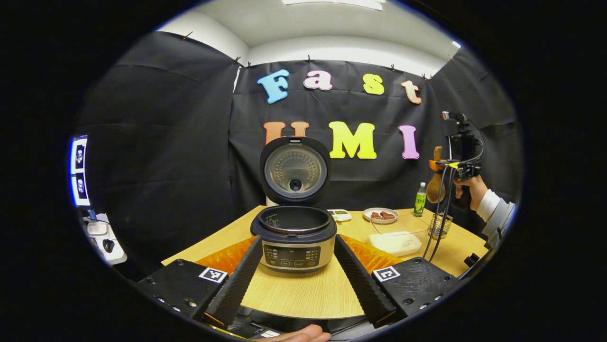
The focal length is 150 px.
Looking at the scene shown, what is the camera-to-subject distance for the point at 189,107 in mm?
668

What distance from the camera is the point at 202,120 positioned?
0.779 m

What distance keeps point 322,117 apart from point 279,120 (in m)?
0.318

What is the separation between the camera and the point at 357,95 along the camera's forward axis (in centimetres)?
97.7

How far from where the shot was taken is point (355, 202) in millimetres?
1024

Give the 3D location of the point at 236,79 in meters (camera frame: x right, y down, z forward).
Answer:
(-0.593, -0.940, 0.993)

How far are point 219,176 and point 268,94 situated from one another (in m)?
0.796

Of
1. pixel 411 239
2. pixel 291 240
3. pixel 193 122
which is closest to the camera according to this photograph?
pixel 291 240

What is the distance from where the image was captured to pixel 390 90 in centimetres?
94.7

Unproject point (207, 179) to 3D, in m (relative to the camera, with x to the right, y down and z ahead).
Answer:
(-0.630, 0.047, 0.850)

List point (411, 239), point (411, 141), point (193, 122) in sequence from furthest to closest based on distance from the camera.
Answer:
point (411, 141), point (193, 122), point (411, 239)

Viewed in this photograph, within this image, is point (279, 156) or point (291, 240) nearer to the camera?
point (291, 240)

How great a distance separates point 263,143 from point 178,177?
0.638 metres

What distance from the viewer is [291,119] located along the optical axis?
1034 millimetres

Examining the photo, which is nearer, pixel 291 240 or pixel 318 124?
pixel 291 240

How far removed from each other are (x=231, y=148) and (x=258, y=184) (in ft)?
1.210

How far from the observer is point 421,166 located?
923 millimetres

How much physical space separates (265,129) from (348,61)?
1029 mm

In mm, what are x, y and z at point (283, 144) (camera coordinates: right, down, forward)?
(-61, -97, 439)

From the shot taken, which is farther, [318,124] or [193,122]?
[318,124]

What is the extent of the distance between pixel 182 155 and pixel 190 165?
0.093 m

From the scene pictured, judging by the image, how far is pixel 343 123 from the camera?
102.0cm

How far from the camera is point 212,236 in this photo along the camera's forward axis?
0.461 meters
